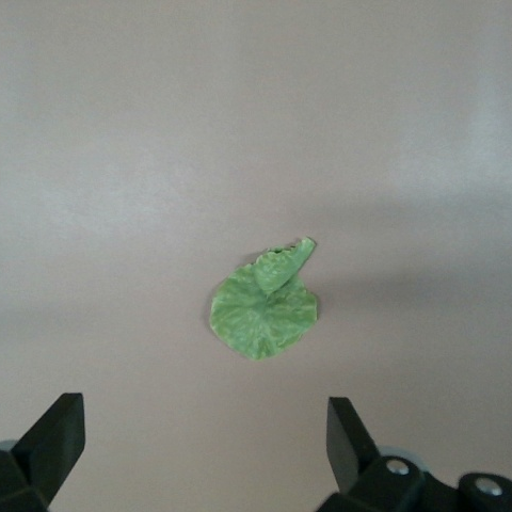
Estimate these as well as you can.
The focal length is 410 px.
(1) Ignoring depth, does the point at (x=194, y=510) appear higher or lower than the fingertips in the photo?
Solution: Lower.
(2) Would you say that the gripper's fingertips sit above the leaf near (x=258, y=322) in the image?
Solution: No.
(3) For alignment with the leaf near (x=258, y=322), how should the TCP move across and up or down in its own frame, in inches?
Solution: 1.5 inches right; 1.2 inches down.
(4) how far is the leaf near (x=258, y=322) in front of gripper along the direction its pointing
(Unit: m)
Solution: ~0.290 metres.
